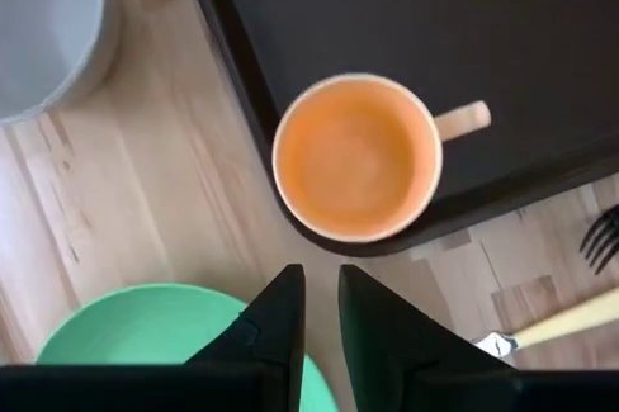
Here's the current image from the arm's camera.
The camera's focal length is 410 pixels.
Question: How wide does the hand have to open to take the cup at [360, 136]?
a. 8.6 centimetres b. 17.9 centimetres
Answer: a.

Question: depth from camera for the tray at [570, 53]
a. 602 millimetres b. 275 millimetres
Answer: b.

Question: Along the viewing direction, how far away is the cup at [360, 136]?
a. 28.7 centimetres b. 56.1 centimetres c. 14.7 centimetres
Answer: a.

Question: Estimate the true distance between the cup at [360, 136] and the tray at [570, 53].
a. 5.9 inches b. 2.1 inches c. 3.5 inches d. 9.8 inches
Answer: a.

